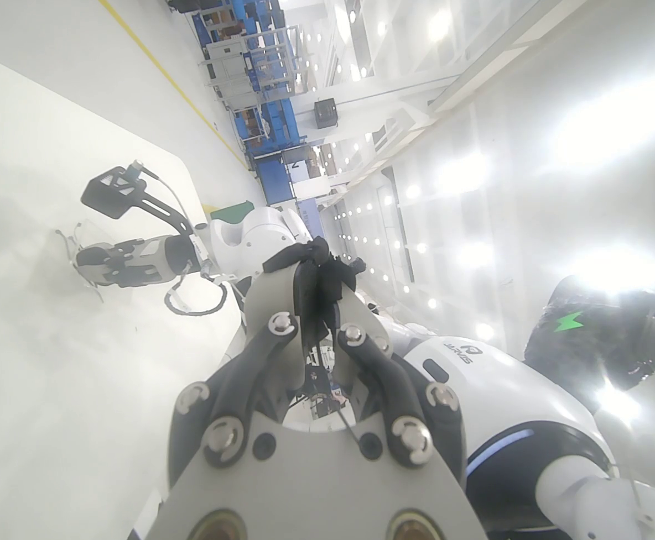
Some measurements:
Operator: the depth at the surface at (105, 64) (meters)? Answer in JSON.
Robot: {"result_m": 1.595}
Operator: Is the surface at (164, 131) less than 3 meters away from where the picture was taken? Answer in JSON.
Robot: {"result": true}
